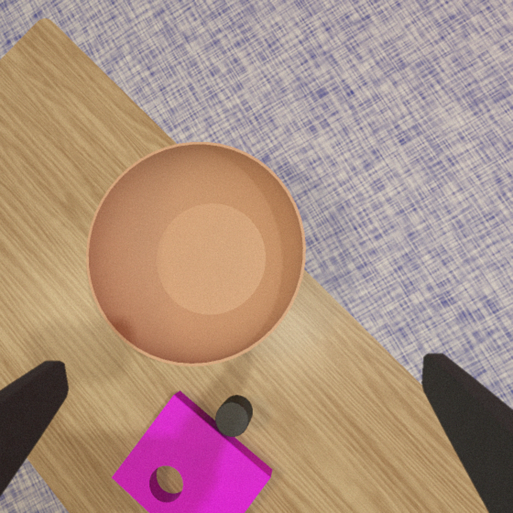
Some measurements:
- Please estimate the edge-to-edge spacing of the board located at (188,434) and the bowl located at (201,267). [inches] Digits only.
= 1.7
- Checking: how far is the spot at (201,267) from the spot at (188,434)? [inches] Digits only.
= 5.0
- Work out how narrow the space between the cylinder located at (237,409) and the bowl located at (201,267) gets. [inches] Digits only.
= 1.6
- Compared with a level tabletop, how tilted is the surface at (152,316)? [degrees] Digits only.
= 50
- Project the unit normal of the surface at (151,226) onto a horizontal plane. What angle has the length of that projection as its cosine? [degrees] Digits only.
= 48
